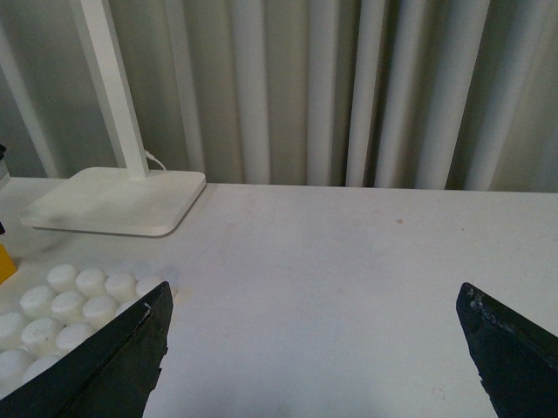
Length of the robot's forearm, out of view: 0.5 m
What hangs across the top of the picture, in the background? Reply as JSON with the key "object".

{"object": "curtain"}

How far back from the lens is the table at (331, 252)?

About 39.0 centimeters.

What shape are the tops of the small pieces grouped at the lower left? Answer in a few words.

Round

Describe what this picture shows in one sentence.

Two dark gripper fingers reach over a mostly empty white table, with a white stand and a cluster of white rounded pieces on the left and grey curtains behind.

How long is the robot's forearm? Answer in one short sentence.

The robot's forearm is 0.5 m long.

